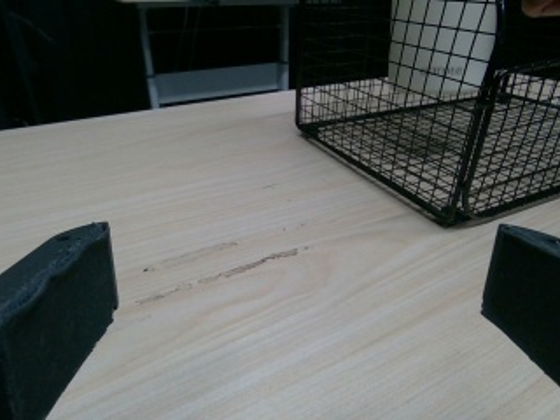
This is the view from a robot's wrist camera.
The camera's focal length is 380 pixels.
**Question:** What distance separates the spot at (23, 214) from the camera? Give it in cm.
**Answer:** The spot at (23, 214) sits about 27.8cm away.

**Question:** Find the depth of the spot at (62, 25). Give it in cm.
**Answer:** Close to 152.8cm.

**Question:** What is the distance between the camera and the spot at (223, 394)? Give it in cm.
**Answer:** The spot at (223, 394) sits about 15.5cm away.

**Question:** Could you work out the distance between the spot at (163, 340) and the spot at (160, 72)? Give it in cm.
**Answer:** Around 189.1cm.

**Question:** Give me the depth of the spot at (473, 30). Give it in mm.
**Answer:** Roughly 274mm.

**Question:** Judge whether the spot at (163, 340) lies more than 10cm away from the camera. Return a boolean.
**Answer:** true

